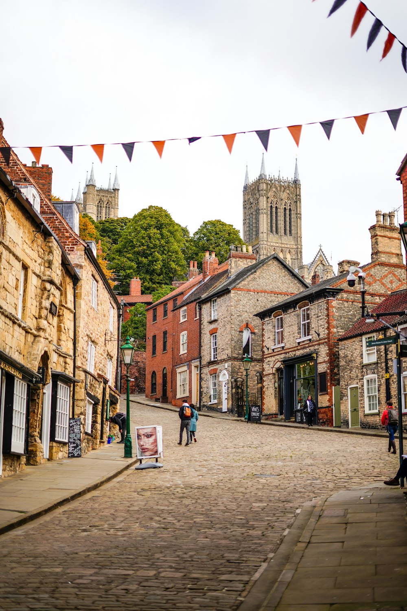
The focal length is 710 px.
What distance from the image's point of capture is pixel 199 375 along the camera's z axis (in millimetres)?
49875

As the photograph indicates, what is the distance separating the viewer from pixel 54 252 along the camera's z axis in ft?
65.6

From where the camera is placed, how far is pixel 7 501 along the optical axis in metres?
12.8

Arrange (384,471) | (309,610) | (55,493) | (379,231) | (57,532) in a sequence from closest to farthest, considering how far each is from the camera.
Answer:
1. (309,610)
2. (57,532)
3. (55,493)
4. (384,471)
5. (379,231)

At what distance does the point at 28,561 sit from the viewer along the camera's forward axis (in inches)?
337

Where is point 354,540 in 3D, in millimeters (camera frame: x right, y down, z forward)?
(1972, 3065, 9266)

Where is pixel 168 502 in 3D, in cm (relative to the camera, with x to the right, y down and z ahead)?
(-64, 362, 1305)

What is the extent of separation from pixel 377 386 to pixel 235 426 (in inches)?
278

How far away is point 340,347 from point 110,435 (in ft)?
41.8

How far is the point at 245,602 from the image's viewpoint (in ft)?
22.5

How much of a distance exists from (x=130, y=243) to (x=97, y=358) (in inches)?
1875

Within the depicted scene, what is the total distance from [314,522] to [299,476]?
596 centimetres

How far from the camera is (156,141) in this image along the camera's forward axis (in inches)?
524

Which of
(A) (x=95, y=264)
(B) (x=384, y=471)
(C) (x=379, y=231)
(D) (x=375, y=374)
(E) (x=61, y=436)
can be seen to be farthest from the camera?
(C) (x=379, y=231)

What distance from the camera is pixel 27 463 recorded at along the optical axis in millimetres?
18719

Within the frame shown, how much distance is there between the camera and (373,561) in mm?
8039

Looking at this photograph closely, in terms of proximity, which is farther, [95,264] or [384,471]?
[95,264]

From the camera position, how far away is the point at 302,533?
9.98m

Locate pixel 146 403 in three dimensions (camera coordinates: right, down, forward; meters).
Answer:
(-4.11, 7.11, 51.38)

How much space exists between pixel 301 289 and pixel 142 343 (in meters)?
18.2

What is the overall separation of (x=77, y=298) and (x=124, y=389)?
3850cm

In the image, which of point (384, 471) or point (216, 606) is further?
point (384, 471)

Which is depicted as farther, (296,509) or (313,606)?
(296,509)
